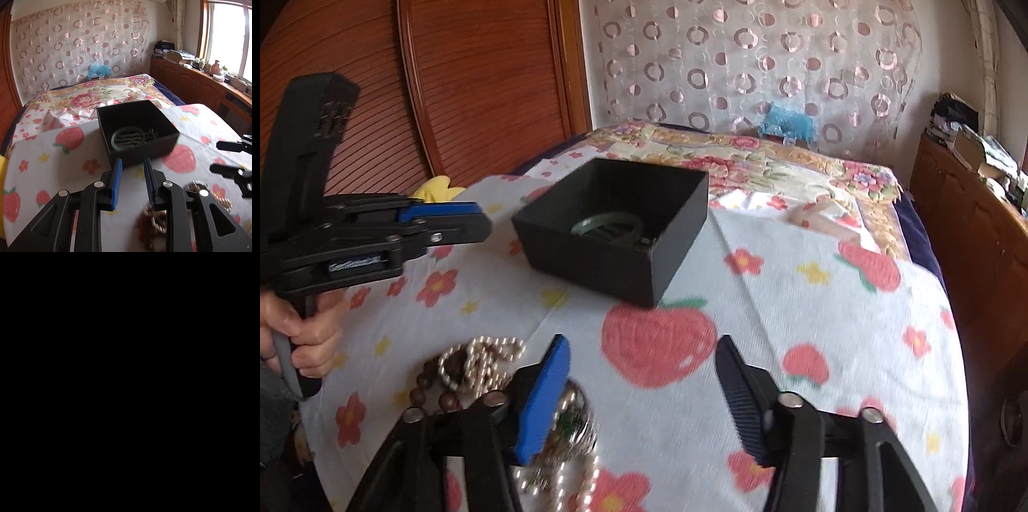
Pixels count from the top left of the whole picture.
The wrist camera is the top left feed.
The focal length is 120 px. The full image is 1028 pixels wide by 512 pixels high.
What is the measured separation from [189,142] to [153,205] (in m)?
0.235

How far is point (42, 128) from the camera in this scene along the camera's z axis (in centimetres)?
64.9

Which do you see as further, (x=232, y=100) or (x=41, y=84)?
(x=41, y=84)

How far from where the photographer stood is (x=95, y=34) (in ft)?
4.699

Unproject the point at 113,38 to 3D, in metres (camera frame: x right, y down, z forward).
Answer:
(-0.234, -1.434, 1.561)

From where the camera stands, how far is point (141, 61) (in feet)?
6.433

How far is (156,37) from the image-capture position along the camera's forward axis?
5.673 feet

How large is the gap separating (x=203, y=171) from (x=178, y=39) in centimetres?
218.7

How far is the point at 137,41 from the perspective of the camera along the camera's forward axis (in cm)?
167.3

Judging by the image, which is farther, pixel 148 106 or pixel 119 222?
pixel 148 106

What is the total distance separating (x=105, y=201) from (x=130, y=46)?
2.173 metres

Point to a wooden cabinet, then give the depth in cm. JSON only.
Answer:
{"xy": [201, 85], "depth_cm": 118.4}

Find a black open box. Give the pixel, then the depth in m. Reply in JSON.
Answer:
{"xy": [143, 149], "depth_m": 0.183}

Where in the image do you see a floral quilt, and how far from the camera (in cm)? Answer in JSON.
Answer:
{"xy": [87, 97], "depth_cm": 104.1}

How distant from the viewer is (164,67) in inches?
68.30

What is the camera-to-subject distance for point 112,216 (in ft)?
0.454

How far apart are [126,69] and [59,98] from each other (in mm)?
1361

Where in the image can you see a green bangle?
(127, 139)

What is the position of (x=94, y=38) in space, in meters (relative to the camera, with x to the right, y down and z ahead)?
(-0.511, -1.399, 1.467)

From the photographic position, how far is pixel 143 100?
0.278 meters

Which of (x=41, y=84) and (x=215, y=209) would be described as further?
(x=41, y=84)
